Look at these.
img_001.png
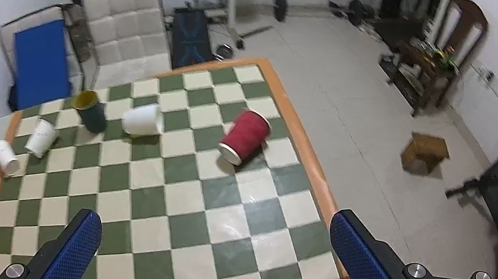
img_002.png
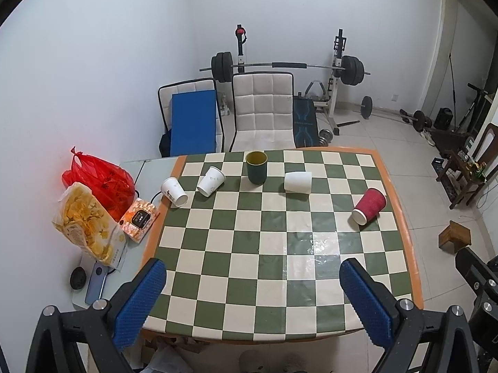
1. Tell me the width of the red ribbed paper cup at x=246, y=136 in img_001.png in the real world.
0.074 m
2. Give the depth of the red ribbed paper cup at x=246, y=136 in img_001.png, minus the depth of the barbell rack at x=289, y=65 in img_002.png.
-1.135 m
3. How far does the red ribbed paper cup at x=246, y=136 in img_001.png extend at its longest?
0.127 m
